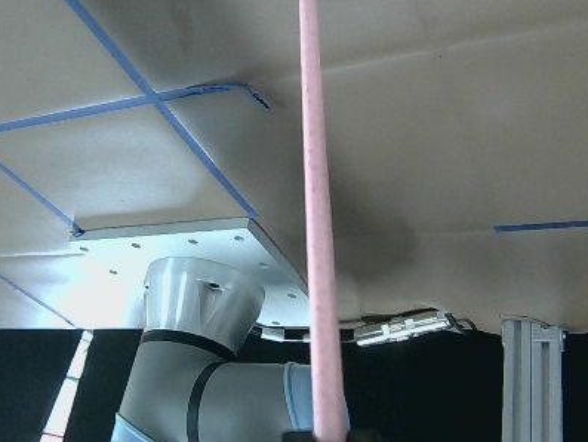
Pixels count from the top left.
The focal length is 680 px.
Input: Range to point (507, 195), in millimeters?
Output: 606 mm
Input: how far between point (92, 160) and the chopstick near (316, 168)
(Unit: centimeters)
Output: 53.8 cm
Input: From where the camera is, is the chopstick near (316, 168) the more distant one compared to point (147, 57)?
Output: Nope
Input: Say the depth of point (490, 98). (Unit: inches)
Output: 19.9 in
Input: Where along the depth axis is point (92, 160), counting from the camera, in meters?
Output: 0.679 m
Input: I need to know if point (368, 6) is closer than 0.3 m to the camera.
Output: Nope
